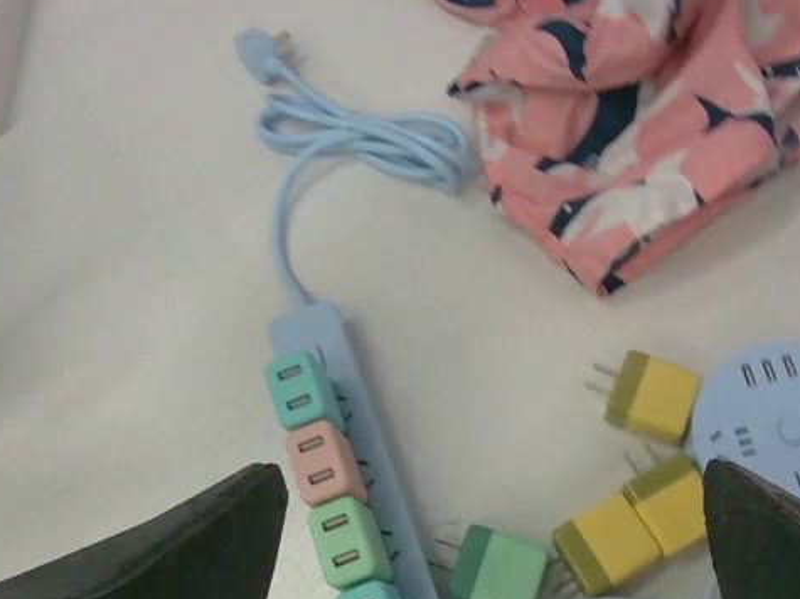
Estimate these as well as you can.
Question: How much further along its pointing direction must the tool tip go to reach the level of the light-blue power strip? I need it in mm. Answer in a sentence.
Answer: To be level with the light-blue power strip, the gripper must still advance 223 mm.

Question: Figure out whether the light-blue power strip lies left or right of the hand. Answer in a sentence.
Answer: The side of the gripper that the light-blue power strip is on is the left.

